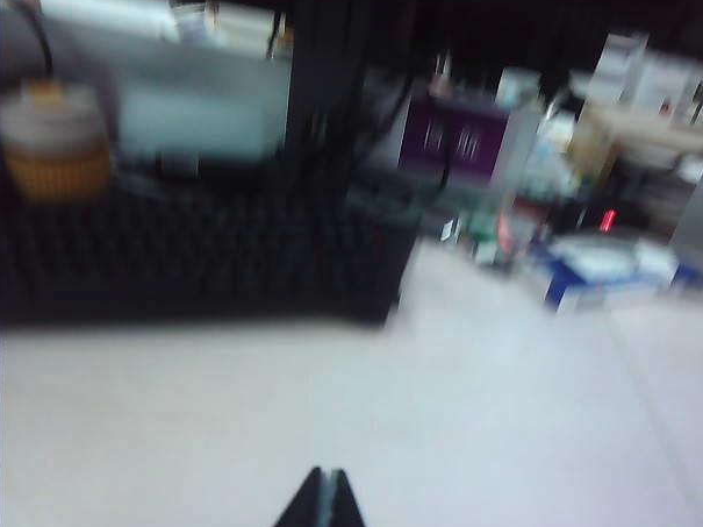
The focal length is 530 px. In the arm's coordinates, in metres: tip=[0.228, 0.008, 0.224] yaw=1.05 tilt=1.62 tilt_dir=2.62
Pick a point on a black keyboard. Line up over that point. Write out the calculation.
Black keyboard: at (196, 257)
Spot straight below the gripper: below the picture
Offset right in the picture ≈ -0.130 m
Offset up in the picture ≈ 0.333 m
Picture right, in the arm's axes = (cos(yaw), sin(yaw)) = (cos(1.05), sin(1.05)) = (0.498, 0.867)
Picture up, in the arm's axes = (-sin(yaw), cos(yaw)) = (-0.867, 0.498)
Move = offset right · picture right + offset up · picture up = -0.130 · (0.498, 0.867) + 0.333 · (-0.867, 0.498) = (-0.353, 0.053) m
Target = tip + move = (0.228, 0.008) + (-0.353, 0.053) = (-0.125, 0.061) m
Length of the move = √((-0.353)² + 0.053²) = 0.357 m
Lined up before the move (within 0.02 m)? 0.357 ≥ 0.02, so no
